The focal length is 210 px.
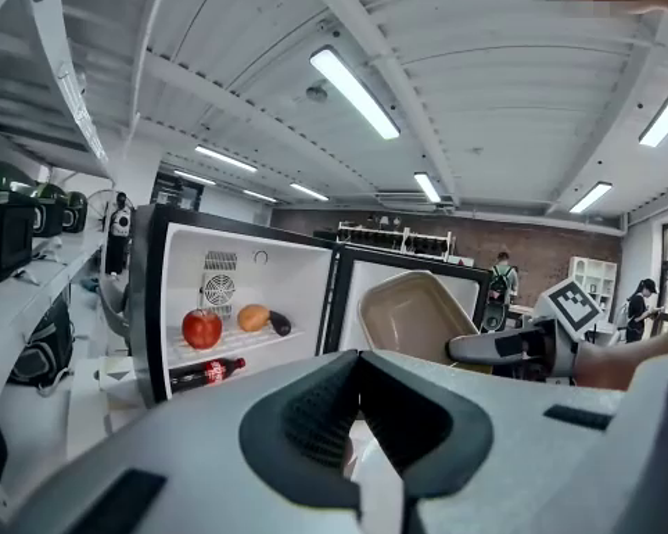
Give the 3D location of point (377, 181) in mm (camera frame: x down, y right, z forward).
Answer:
(-1919, 958, 4340)

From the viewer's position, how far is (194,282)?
1.541ft

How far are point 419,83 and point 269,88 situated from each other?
1658 millimetres

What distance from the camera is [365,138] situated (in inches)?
106.08

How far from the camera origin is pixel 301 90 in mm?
1894

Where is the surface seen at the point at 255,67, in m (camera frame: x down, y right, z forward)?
(-2.005, -0.857, 1.546)

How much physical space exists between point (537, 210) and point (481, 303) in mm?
4736

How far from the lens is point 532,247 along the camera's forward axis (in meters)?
3.182

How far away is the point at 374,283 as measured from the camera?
52.0cm

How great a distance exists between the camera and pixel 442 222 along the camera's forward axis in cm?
433.6

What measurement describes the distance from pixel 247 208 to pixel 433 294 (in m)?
5.833

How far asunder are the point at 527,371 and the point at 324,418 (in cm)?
22.4

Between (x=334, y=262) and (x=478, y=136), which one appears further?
(x=478, y=136)

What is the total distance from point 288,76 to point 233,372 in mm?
2541

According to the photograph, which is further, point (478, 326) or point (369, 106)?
point (369, 106)

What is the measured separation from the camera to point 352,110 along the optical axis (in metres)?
2.110

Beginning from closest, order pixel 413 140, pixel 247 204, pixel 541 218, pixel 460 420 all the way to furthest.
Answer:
1. pixel 460 420
2. pixel 413 140
3. pixel 541 218
4. pixel 247 204

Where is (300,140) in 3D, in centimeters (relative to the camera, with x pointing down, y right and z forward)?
(-203.2, -58.4, 303.5)

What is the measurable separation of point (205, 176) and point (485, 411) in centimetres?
568.8

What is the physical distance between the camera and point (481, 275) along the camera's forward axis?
0.470 m

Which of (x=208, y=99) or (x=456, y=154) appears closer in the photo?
(x=208, y=99)

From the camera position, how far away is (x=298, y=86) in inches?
71.84

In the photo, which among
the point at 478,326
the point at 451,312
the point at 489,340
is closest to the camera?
the point at 489,340
